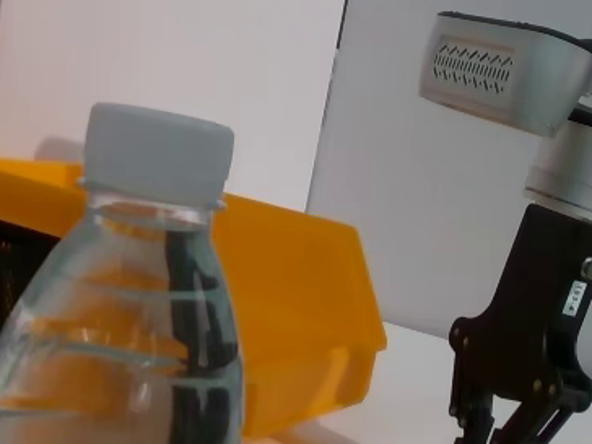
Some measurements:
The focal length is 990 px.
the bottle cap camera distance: 213 millimeters.
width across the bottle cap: 19 millimeters.
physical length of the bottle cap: 31 millimeters.
